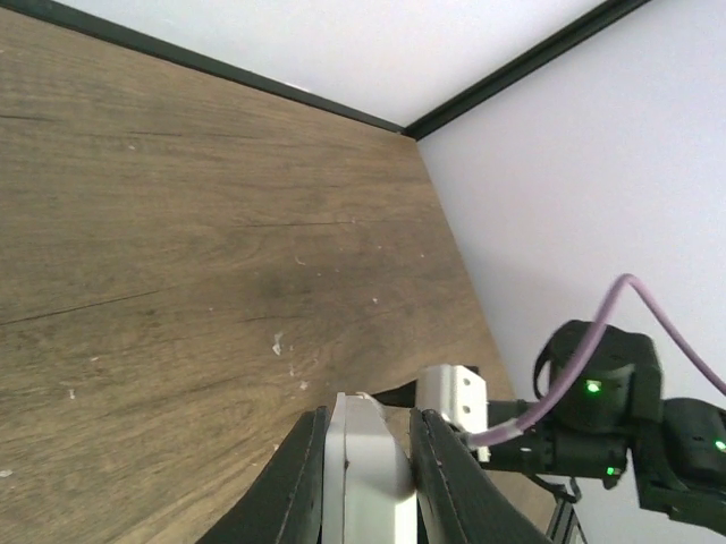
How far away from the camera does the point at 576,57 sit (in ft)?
2.406

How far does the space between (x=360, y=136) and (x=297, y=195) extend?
0.731 ft

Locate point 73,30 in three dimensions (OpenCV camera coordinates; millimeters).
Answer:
(-239, -200, 357)

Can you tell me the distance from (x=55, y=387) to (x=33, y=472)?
46 mm

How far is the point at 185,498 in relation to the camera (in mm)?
292

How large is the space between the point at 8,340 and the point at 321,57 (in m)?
0.476

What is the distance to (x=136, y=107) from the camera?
1.224ft

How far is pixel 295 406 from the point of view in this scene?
39.2 cm

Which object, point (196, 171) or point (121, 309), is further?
point (196, 171)

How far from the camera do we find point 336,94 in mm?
669

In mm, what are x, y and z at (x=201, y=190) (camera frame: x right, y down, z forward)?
(-149, -76, 396)

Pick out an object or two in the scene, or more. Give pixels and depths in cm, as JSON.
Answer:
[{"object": "remote", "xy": [364, 470], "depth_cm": 6.6}]

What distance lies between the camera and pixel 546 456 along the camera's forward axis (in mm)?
340

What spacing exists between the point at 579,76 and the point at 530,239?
282mm

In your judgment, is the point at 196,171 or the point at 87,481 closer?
the point at 87,481

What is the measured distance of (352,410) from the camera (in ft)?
0.286

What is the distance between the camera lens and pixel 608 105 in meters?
0.715

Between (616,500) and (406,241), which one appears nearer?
(406,241)
